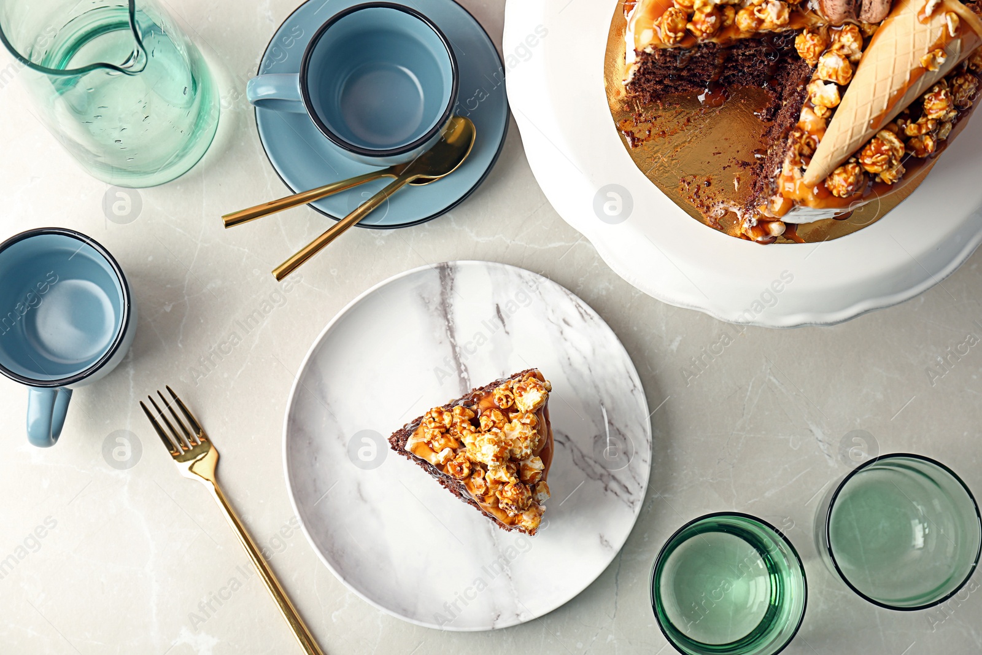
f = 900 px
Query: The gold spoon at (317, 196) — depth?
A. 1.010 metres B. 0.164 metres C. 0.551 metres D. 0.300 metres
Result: C
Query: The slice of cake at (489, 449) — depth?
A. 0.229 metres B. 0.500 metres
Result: B
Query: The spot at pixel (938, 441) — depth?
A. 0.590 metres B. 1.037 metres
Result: A
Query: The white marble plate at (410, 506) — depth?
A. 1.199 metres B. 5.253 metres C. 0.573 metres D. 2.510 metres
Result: C
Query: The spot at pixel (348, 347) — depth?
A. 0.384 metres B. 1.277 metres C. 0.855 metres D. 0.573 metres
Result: D
